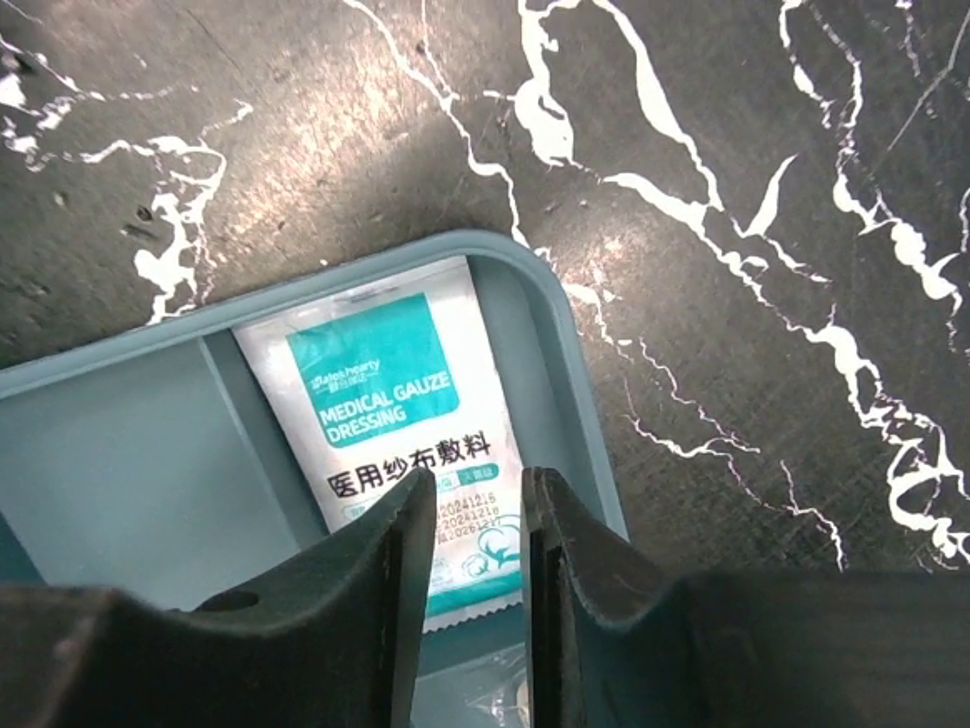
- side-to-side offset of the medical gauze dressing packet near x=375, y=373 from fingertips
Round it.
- 0.03 m left
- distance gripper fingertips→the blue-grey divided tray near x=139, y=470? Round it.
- 0.09 m
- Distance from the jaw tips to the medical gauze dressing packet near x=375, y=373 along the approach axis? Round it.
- 0.03 m
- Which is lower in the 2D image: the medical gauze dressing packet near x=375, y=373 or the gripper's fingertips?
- the gripper's fingertips
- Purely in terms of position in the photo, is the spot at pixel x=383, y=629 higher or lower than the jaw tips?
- lower
